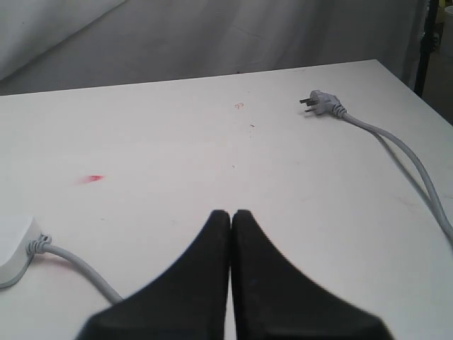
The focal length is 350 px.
Operator: How far must the jaws travel forward to reach the level of the plug at (321, 103)?
[A] 39.7cm
[B] 18.1cm
[C] 3.8cm
[D] 8.2cm
Robot: A
Operator: What's the sideways correction so the jaws line up with the plug at (321, 103)?
[A] 14.1cm to the right
[B] 14.1cm to the left
Robot: A
